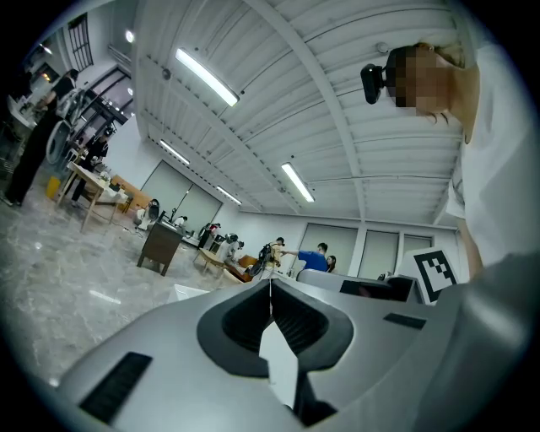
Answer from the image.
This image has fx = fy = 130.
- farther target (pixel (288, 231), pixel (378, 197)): Pixel (288, 231).
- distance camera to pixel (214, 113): 196 cm.
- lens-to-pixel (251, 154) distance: 265 cm.
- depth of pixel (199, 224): 487 cm.
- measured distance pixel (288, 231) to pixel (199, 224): 359 cm.
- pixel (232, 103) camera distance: 137 cm.
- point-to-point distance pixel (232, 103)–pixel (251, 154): 130 cm.
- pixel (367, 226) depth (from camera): 277 cm.
